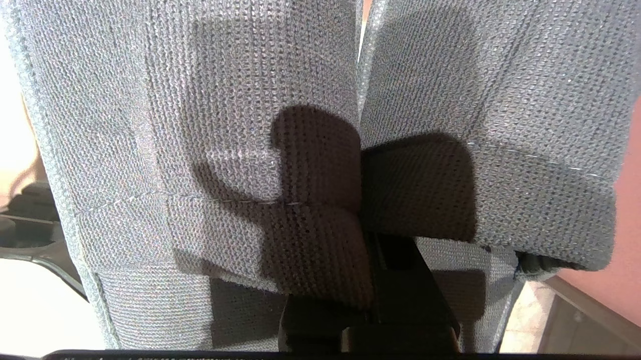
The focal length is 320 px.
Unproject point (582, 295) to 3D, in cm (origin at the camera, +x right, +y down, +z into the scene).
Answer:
(34.2, 15.3, 42.4)

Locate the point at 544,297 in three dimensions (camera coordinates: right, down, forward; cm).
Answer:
(38.5, 20.4, 55.8)

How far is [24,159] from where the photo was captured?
47.5cm

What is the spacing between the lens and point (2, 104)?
1.504 ft

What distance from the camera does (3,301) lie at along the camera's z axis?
26.0 centimetres

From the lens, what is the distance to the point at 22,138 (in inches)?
18.48

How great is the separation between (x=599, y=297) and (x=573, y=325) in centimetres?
16.3

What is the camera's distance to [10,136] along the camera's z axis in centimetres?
46.8

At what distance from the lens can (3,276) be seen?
254mm

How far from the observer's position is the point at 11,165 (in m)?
0.48

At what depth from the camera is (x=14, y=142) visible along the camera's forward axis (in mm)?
470

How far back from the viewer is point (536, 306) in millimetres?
561

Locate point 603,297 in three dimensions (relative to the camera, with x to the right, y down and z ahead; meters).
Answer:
(0.351, 0.147, 0.403)
